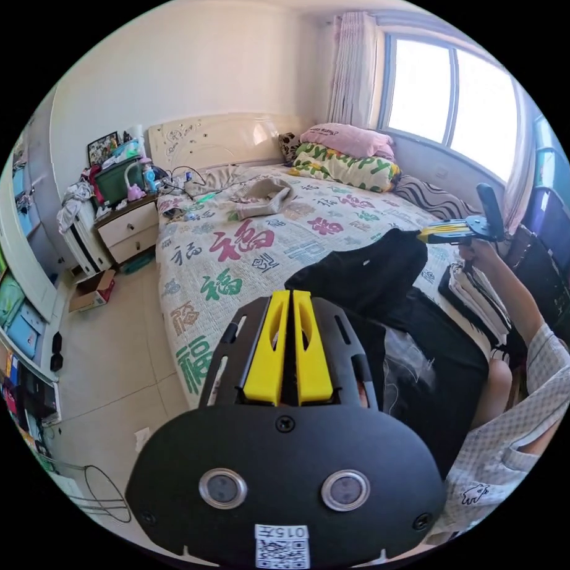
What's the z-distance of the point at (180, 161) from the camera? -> about 1348 millimetres
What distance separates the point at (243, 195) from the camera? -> about 898 millimetres
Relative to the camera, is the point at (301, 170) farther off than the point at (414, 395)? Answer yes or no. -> yes
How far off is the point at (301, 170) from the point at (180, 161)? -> about 1274 millimetres
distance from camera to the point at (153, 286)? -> about 1141 millimetres
